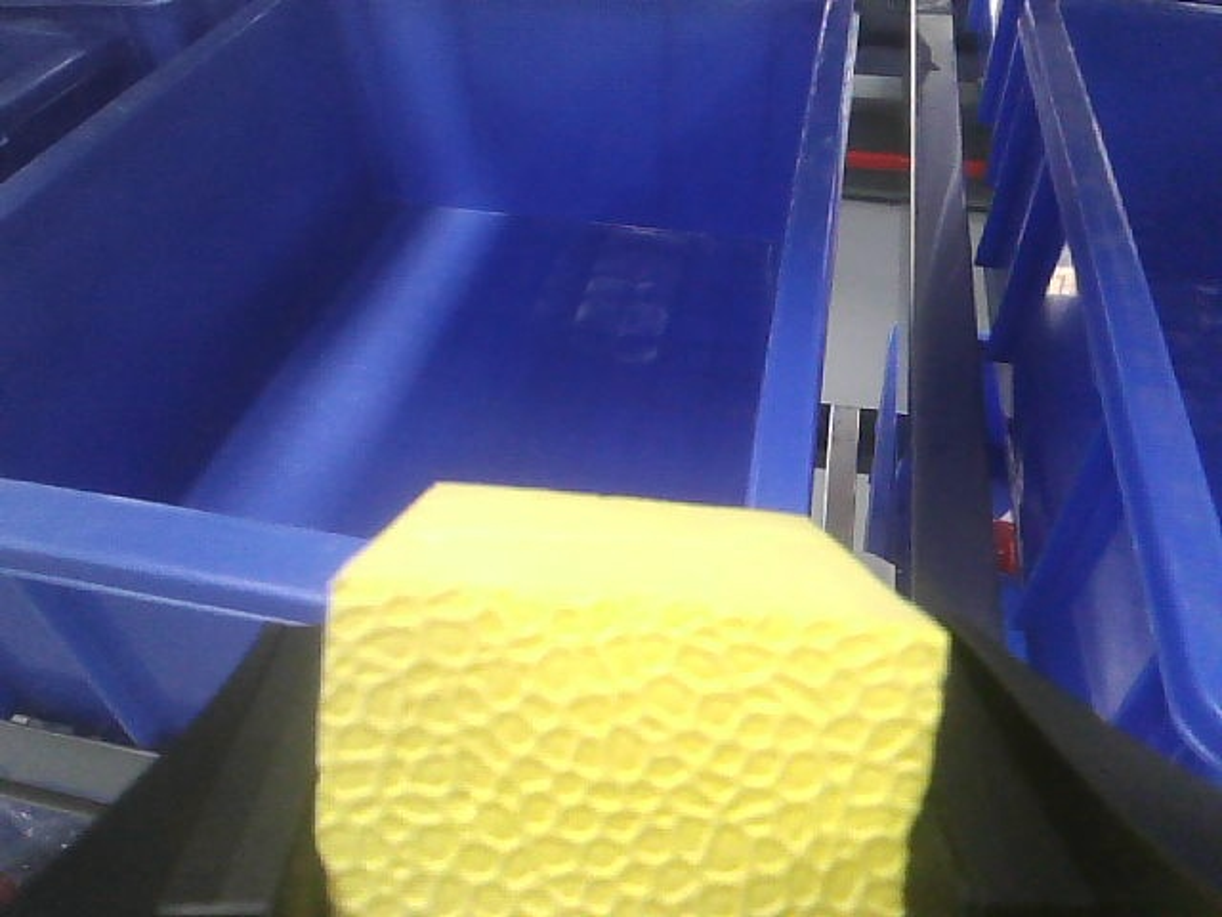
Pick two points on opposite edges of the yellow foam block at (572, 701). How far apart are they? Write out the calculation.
Actual size: about 5.2 cm
Edge pixels: (319, 701), (942, 701)
Apparent size = 942 - 319 = 623 px
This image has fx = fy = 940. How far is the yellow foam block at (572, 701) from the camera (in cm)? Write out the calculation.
Depth = focal length * actual size / apparent size = 940 * 5.2 / 623 = 7.8 cm
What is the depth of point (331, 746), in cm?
7.9
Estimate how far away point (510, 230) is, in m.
0.703
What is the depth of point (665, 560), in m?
0.087
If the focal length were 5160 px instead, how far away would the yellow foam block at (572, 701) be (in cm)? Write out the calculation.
Depth = focal length * actual size / apparent size = 5160 * 5.2 / 623 = 43.1 cm
